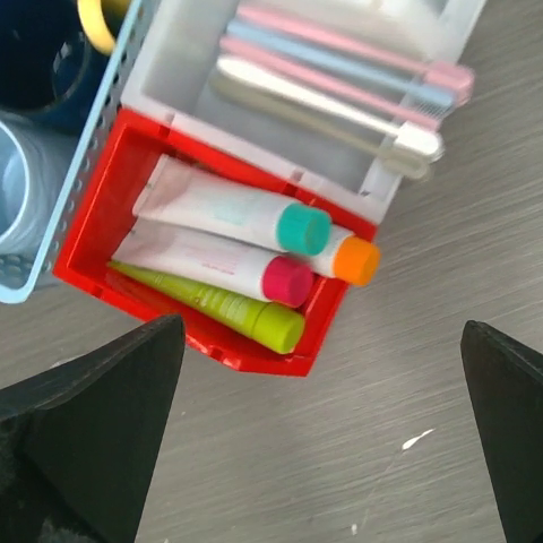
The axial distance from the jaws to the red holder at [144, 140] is 19.4 cm.
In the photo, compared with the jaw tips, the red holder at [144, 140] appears higher.
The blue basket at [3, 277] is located 27.8 cm from the end effector's fingertips.
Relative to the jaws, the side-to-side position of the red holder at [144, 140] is 12.1 cm to the left.
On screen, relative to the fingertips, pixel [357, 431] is lower.
